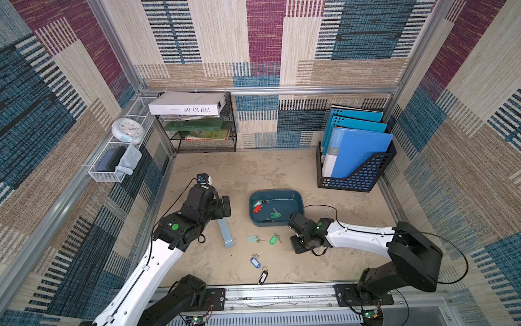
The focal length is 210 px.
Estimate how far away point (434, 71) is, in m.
0.78
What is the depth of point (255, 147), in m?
1.27
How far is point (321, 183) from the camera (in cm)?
103.6
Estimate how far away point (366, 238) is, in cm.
51.2
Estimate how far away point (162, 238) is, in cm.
45.9
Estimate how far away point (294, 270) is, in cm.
81.6
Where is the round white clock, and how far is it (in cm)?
(127, 129), 76.3 cm
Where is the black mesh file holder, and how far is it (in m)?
(362, 179), 0.974 m
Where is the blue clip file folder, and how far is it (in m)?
(349, 149), 0.891 m
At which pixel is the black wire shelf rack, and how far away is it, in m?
(187, 133), 1.020 m
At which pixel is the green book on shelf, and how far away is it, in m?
(213, 124), 1.046 m
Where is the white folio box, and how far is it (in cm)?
(194, 102), 83.0 cm
